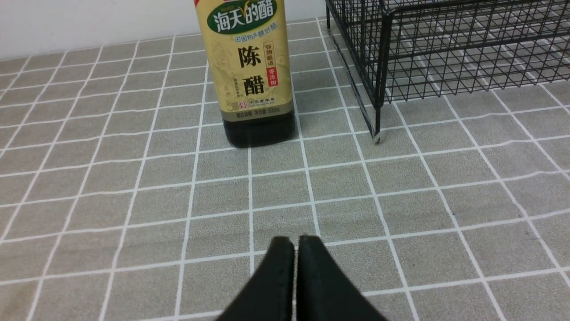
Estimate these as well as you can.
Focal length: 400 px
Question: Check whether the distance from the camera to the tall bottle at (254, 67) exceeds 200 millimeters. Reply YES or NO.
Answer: YES

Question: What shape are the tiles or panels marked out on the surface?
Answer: They are four-sided, roughly square or rectangular, and form a grid.

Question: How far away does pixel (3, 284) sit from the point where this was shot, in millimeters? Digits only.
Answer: 278

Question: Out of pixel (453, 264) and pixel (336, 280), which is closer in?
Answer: pixel (336, 280)

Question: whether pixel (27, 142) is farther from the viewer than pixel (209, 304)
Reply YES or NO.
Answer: YES

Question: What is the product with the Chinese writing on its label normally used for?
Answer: Seasoning food

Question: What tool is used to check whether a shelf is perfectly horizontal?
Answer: A spirit level

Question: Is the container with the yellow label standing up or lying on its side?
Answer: It is standing upright.

